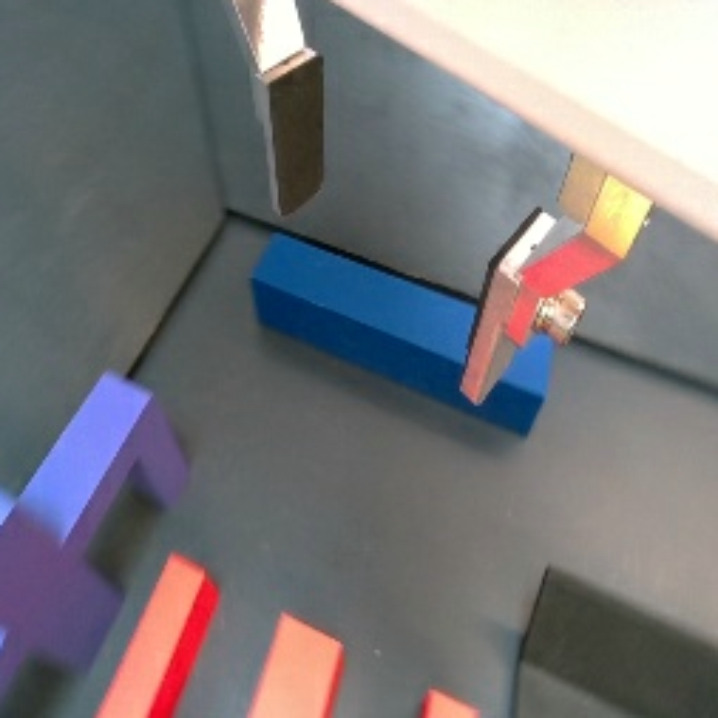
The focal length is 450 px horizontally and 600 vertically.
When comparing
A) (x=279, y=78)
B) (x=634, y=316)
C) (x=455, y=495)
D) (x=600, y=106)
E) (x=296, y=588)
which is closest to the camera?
(x=600, y=106)

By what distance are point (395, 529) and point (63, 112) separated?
0.971 feet

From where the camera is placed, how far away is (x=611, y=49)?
2.39 inches

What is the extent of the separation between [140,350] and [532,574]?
27.8 centimetres

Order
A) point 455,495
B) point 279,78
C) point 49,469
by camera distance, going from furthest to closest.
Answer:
point 455,495 → point 49,469 → point 279,78

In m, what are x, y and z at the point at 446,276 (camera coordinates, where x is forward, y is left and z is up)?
(0.338, -0.067, 0.047)

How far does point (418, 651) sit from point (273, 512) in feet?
0.329

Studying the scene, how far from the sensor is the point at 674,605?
0.244 metres

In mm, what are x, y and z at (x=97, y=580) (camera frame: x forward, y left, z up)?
(217, 130, -83)

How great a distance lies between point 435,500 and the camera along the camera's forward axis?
271mm

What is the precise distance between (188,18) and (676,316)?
0.411 meters

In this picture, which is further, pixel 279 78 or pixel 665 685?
pixel 665 685

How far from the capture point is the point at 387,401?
0.303 meters

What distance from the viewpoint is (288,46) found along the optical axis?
0.141 meters

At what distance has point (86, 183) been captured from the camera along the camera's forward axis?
0.296 metres

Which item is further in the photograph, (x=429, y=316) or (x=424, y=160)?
(x=424, y=160)

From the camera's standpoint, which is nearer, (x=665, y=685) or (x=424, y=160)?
(x=665, y=685)

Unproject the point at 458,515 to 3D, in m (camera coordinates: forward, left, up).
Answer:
(0.267, -0.059, -0.070)

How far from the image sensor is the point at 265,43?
13.7cm

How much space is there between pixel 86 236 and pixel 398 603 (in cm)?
26.6

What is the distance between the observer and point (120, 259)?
1.013 ft

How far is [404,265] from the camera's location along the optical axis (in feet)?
1.135

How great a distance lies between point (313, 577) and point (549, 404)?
178 millimetres
